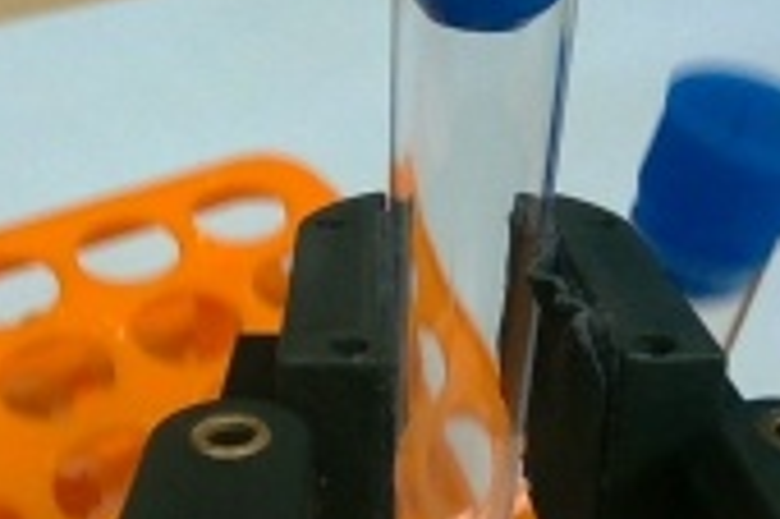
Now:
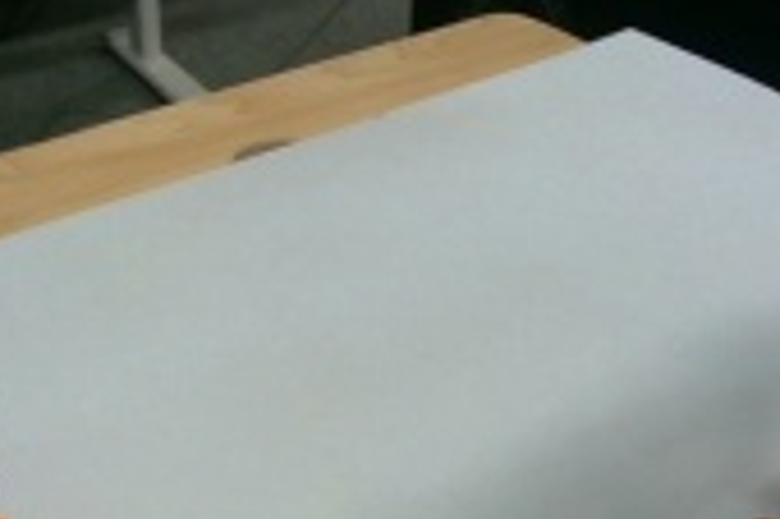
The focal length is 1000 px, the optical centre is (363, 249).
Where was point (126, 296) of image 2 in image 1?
[329, 43]
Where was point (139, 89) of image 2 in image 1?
out of view
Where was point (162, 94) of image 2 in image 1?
out of view
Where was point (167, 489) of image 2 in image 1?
hidden
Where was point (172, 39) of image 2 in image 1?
out of view
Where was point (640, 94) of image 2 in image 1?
out of view
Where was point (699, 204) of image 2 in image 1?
out of view
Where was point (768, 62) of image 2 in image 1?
out of view
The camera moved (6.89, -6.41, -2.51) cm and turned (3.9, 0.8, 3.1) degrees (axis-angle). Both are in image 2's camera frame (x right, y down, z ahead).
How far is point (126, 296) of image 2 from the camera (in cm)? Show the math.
Match in image 1: (329, 43)
Lens distortion: small
Without the rotation = (329, 43) rotated by (-3.9, -0.8, -3.1) degrees = (306, 115)
Shift in y = 115 − 296 = -181 px
Pixels from centre = 115 − 249 = -134 px
Depth = (focal length × move down − pixels from centre × move ahead) ÷ shift = (1000 × (-6.41) − (-134) × (-2.51)) ÷ (-181) = (-6410 − 336.34) ÷ (-181) = -6746.34 ÷ (-181) = 37.3 cm
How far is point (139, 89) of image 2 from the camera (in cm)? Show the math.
Match in image 1: out of view, so can't triangulate
Depth by eye ≈ 186.5 cm
